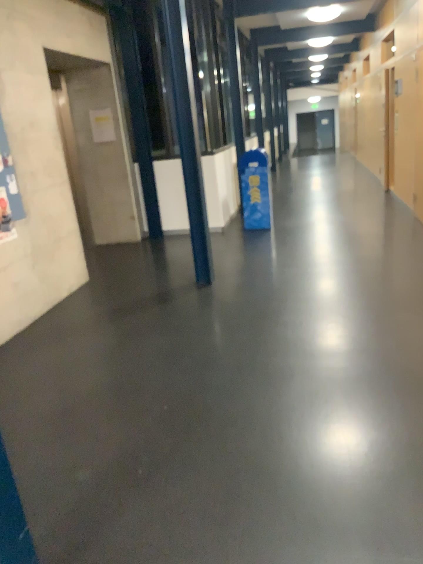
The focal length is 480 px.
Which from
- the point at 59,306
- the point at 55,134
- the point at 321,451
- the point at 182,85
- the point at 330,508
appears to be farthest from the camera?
the point at 55,134

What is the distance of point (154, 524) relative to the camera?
183 centimetres

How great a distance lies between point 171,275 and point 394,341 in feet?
8.06

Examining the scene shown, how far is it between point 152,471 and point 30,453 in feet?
2.18

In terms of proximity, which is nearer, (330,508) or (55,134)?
(330,508)

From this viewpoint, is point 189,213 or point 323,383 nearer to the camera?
point 323,383

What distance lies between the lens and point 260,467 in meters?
2.07

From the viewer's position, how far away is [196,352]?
3.22m

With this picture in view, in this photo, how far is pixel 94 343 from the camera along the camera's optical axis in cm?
352

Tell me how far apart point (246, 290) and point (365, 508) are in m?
2.57

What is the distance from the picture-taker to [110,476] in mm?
2119

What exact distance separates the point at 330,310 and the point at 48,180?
9.13 ft

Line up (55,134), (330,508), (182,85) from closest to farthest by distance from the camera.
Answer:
(330,508)
(182,85)
(55,134)

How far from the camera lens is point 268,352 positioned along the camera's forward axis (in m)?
3.10

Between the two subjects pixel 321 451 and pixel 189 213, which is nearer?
pixel 321 451

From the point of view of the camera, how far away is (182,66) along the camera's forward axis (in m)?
4.07

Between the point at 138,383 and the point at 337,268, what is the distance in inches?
94.4

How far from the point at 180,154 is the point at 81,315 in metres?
1.67

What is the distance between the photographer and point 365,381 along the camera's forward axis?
2.62 m

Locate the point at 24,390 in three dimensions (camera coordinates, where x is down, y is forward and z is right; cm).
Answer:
(71, 295, -116)

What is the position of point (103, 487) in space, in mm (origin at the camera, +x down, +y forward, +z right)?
(914, 2057, -463)

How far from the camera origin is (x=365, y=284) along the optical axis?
4.05 m

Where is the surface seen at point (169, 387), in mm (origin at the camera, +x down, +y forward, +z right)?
(661, 2807, -241)
